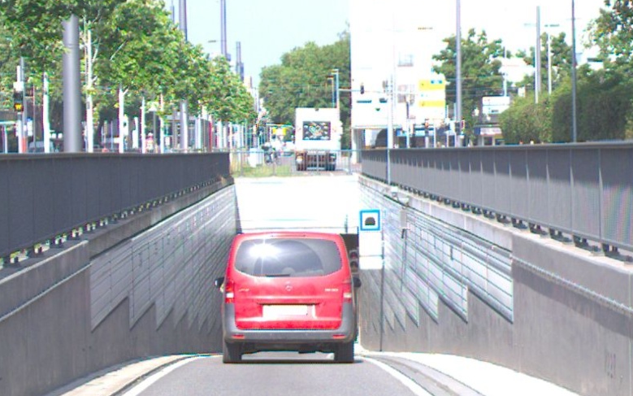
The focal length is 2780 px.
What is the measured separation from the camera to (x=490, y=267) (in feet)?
133

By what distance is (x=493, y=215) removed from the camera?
40934 millimetres

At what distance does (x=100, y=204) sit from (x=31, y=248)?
26.9ft

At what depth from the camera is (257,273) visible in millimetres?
38446

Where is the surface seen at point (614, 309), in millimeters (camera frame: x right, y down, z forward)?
(2578, 955, 24058)

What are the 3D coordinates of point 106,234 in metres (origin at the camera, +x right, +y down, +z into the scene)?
(-2.43, 0.42, 32.22)

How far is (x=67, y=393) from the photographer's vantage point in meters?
24.7

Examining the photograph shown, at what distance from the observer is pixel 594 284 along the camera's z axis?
25577 mm

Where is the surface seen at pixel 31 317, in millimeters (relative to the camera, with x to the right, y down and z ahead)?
(-2274, 949, 22249)

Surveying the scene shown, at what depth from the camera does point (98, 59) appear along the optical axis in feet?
171

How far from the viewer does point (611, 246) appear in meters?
26.1

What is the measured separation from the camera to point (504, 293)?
3779cm

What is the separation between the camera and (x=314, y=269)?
38381 mm
